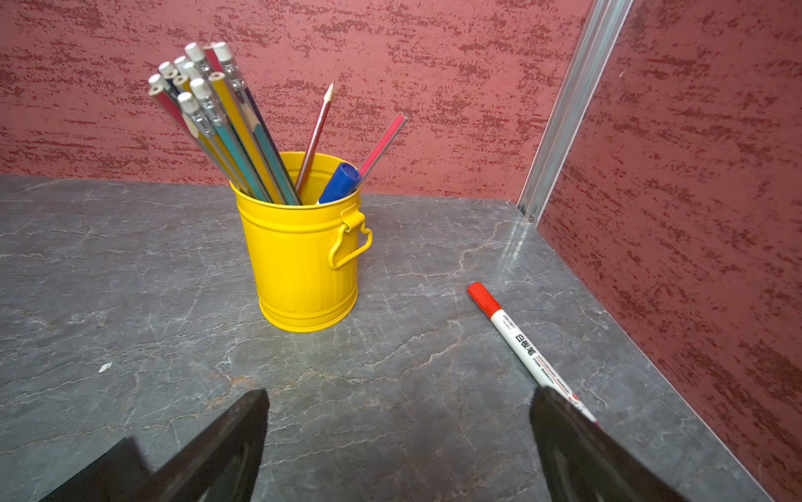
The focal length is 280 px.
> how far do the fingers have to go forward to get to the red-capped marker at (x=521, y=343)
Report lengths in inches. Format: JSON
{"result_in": 4.7}
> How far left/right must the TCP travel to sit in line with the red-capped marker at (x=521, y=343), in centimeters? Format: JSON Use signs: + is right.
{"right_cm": 10.6}
